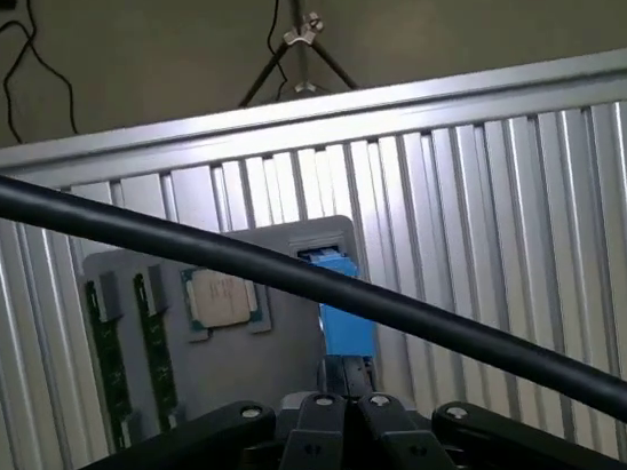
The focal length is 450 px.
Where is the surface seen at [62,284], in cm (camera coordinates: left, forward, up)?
(19.4, 34.2, -3.8)

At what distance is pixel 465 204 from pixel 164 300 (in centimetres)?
23.5

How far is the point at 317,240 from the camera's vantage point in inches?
11.76

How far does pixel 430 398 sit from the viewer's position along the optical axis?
341mm

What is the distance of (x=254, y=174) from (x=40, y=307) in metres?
0.20

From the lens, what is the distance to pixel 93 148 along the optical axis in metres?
0.34

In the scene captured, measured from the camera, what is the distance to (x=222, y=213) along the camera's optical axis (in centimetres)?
34.1

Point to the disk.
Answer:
(349, 334)

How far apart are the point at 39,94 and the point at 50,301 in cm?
108.5

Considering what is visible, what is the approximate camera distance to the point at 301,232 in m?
0.33

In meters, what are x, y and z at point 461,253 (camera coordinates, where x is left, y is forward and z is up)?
(-0.111, 0.339, -0.014)

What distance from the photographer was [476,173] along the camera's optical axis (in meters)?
0.34

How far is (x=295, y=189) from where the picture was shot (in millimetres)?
340

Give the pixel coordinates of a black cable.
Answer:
[285, 276]

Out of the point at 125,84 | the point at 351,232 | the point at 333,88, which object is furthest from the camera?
the point at 125,84

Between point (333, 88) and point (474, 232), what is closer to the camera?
point (474, 232)

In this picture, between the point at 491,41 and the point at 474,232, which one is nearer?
the point at 474,232

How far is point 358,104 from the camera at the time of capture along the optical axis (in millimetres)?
339

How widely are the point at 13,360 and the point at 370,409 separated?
350mm
